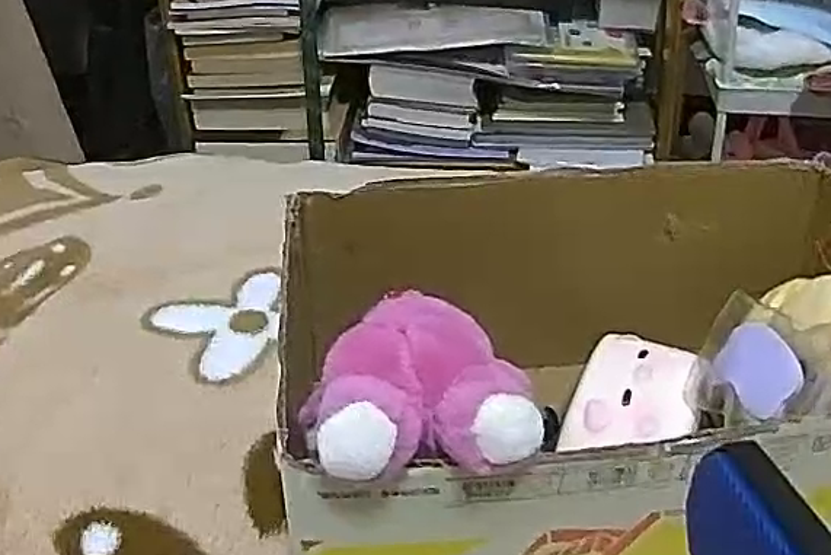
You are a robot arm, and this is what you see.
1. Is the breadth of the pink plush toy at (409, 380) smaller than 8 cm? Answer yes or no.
yes
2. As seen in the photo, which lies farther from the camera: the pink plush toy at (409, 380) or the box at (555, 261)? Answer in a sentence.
The box is further.
